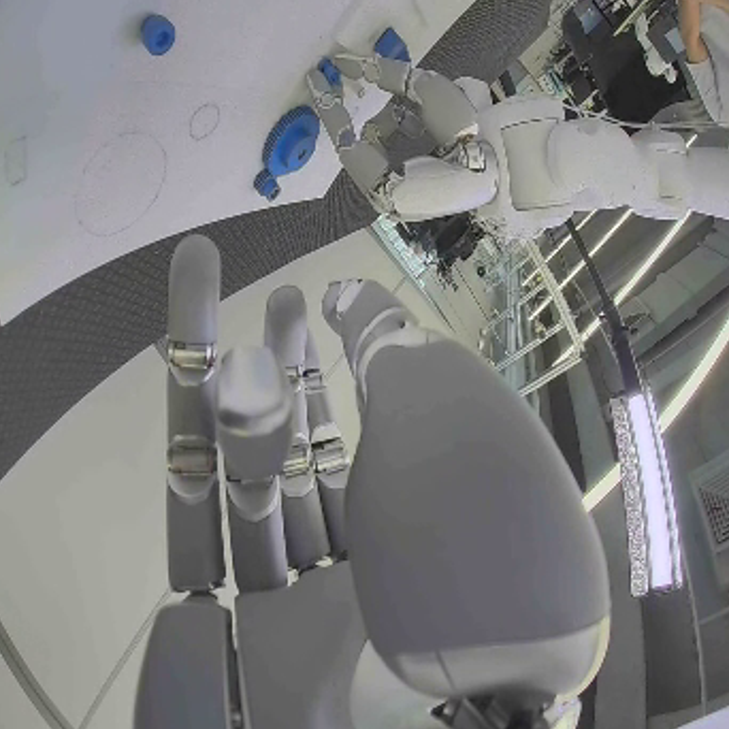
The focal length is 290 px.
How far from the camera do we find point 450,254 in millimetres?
1676

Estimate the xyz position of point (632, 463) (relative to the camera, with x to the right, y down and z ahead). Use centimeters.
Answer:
(56.2, 16.0, 42.5)

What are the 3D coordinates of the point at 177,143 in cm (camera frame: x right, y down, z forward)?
(-12.3, -11.7, 14.7)

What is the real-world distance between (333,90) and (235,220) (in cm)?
14.6

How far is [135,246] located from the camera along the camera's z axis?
17.7cm

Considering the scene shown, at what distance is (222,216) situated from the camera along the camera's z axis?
25.0 cm

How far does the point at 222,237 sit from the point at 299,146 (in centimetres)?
11.3

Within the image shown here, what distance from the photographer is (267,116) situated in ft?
0.64

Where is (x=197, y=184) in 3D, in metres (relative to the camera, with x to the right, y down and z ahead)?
(-0.132, -0.114, 0.190)

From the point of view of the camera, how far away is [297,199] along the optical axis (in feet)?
1.15

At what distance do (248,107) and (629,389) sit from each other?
2.573 ft

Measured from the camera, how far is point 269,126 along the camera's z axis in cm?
20.7

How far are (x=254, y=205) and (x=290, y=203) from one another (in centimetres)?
7.3

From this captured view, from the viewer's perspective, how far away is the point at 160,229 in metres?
0.19

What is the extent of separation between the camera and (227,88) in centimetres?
14.4

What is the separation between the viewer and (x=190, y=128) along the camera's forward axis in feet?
0.48
